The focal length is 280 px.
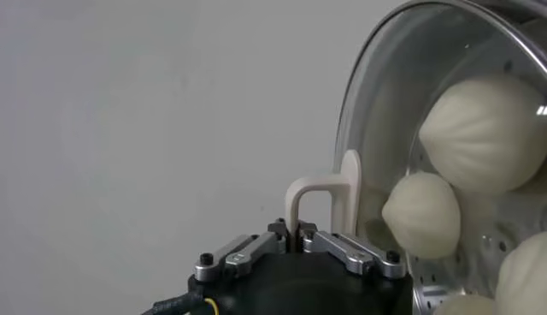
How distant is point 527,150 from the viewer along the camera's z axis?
16.7 cm

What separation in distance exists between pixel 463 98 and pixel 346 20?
349 mm

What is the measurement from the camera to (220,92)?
0.48 metres

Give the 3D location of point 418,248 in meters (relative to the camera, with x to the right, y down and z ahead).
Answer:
(0.122, 0.076, 0.240)

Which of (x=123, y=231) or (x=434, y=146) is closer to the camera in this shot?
(x=434, y=146)

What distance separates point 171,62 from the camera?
0.48m

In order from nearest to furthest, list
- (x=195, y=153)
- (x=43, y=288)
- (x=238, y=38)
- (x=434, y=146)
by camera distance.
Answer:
(x=434, y=146), (x=238, y=38), (x=195, y=153), (x=43, y=288)

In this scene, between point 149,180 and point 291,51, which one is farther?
point 149,180

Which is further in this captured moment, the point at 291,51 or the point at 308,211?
the point at 308,211

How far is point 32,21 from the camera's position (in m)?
0.46

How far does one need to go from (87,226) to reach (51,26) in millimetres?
352

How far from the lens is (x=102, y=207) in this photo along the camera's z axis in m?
0.52

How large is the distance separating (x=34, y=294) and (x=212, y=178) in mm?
420

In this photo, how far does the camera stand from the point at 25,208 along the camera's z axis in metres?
0.51

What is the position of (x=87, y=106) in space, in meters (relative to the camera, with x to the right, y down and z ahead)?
(-0.329, -0.093, 0.485)

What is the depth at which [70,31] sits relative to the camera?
0.47m

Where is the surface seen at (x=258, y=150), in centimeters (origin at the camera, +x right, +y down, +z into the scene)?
(-3.2, -1.8, 50.3)

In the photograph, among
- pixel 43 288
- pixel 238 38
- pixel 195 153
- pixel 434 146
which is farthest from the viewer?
pixel 43 288

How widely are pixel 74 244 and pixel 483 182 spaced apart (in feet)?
2.09

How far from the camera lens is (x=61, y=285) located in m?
0.54

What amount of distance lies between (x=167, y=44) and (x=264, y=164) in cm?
26.3

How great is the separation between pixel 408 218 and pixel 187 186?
38.9 cm

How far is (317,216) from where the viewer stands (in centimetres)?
52.5
